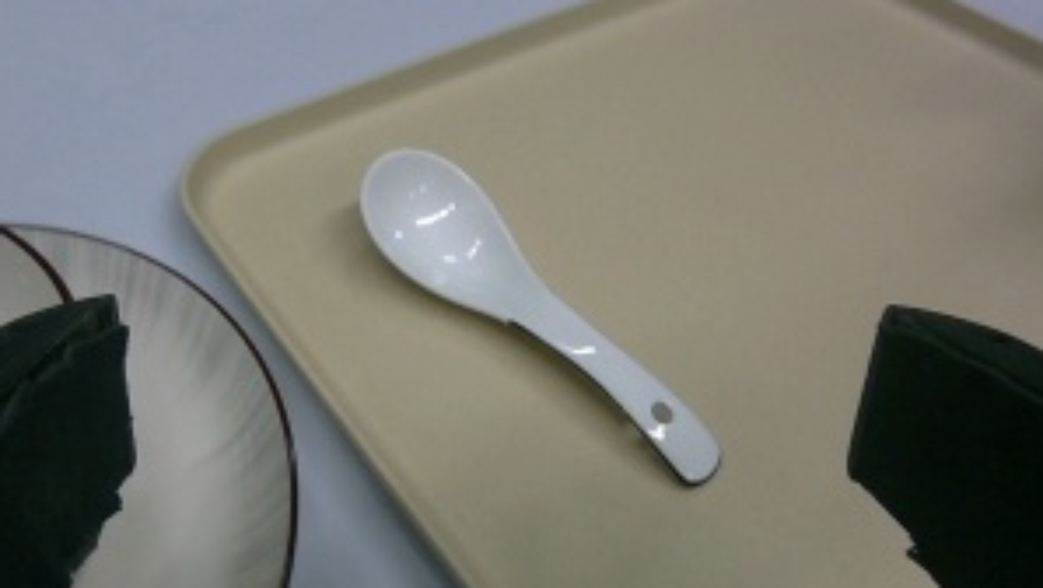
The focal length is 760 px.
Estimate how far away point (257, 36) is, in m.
0.338
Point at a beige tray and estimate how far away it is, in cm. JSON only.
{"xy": [771, 148], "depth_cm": 30.7}
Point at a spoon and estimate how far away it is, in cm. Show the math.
Position in the image: (439, 229)
Edges: (374, 164), (696, 486)
Size in the image = sqrt((696 - 374)**2 + (486 - 164)**2) = 455 px
Real size ~ 13.6 cm
Depth = focal length * real size / size in the image = 760 * 13.6 / 455 = 22.7 cm
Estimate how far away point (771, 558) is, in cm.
19.4
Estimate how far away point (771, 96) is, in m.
0.330
